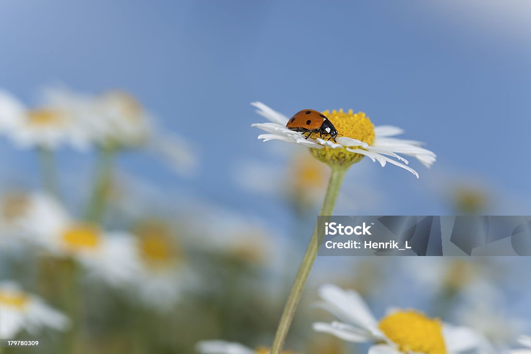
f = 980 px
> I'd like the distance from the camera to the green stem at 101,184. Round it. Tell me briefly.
Looks like 26 centimeters.
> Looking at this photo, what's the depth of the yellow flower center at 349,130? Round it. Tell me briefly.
Estimated at 14 centimeters.
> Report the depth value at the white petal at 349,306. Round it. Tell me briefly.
Approximately 15 centimeters.
